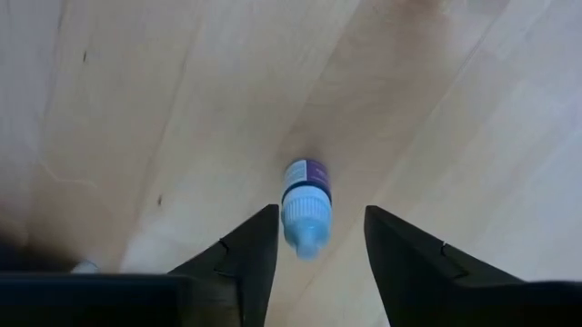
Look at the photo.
For my lab report, what is the width of the small white-capped bottle (millimetres)? Reply in plain English.
The real-world width of the small white-capped bottle is close to 17 mm.

